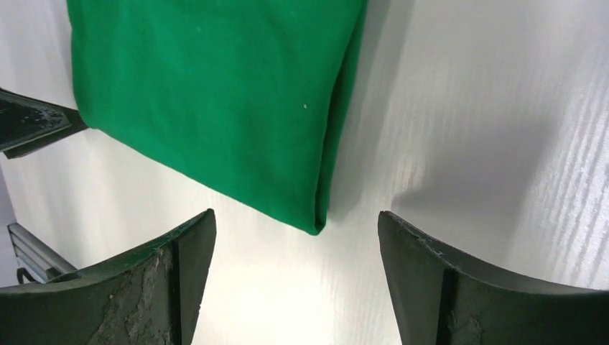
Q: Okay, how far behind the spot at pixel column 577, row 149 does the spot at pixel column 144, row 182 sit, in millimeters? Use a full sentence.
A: The spot at pixel column 144, row 182 is farther from the camera than the spot at pixel column 577, row 149 by 174 mm.
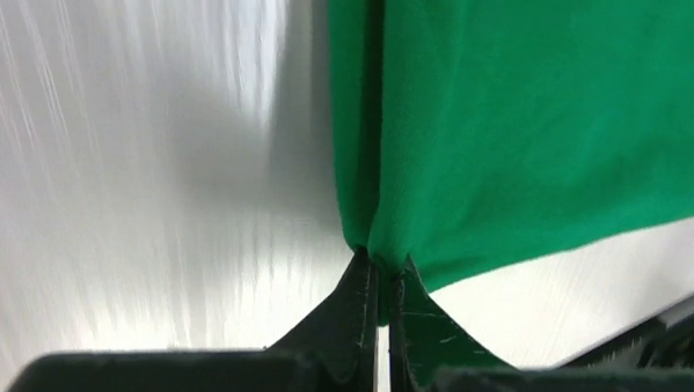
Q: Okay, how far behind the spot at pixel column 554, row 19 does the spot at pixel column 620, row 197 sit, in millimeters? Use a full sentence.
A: The spot at pixel column 620, row 197 is farther from the camera than the spot at pixel column 554, row 19 by 56 mm.
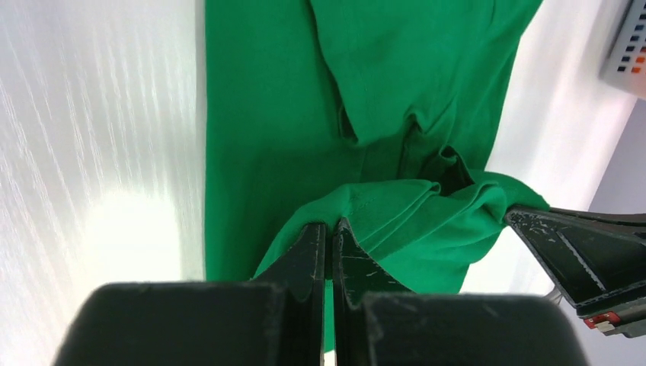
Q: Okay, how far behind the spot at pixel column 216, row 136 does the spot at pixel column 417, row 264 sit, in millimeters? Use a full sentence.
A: The spot at pixel column 417, row 264 is farther from the camera than the spot at pixel column 216, row 136 by 97 mm.
